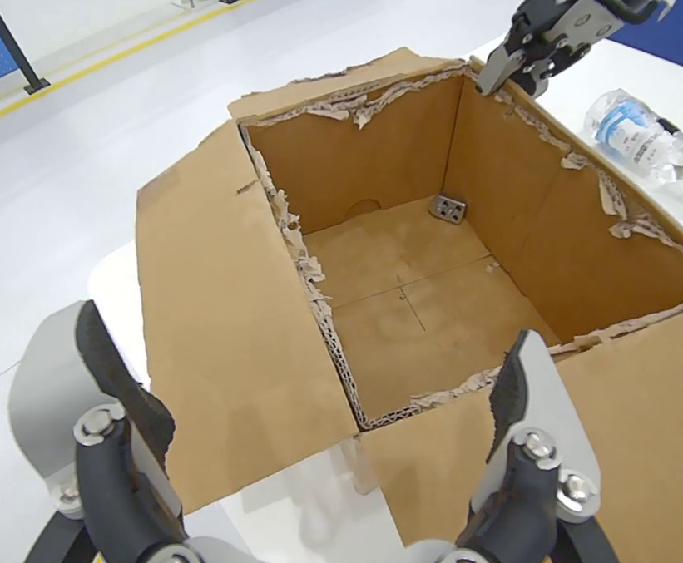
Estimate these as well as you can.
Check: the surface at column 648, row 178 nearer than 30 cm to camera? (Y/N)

N.

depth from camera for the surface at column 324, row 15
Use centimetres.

Approximately 246.9 cm.

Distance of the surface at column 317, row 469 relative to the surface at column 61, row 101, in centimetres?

Approximately 254.1 cm.

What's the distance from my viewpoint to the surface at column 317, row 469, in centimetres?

Approximately 31.7 cm.

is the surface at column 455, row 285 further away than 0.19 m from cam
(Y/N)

Y.

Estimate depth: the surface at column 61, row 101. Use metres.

Approximately 2.052 m.

